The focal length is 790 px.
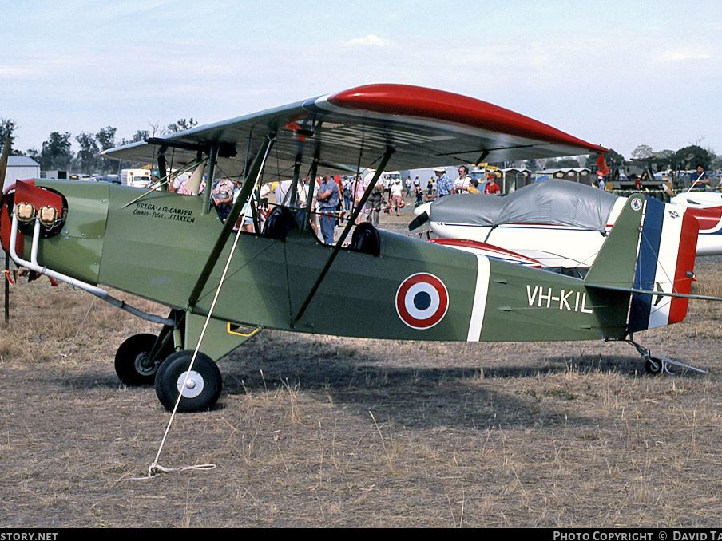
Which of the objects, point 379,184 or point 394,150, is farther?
point 379,184

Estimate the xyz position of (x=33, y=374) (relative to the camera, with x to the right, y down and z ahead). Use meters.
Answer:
(-3.24, 1.03, 7.81)

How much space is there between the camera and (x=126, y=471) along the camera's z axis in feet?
16.2

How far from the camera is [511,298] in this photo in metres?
7.55

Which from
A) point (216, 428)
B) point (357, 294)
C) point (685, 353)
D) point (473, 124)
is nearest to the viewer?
point (473, 124)

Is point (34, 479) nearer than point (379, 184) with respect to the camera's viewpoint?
Yes

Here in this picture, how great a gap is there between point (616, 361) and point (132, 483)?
5.75 m

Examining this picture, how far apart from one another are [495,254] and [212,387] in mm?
5516

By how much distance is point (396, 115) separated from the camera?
4637 mm

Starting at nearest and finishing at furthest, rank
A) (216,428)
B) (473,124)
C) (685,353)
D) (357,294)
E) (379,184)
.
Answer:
(473,124) < (216,428) < (357,294) < (685,353) < (379,184)

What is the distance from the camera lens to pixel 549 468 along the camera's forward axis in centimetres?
502

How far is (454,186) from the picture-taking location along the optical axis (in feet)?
74.8

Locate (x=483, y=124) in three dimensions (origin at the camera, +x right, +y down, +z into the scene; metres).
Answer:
(0.73, -0.87, 4.67)

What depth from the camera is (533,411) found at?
6.53 metres

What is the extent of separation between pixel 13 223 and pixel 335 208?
997 cm

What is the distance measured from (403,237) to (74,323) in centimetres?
509

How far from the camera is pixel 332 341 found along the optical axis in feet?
32.8

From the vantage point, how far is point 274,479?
189 inches

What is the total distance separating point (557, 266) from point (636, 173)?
31369 mm

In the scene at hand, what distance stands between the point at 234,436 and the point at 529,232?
8.62 metres

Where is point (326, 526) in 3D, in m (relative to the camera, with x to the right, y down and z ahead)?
(-0.18, 1.31, 4.05)

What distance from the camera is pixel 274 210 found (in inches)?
270
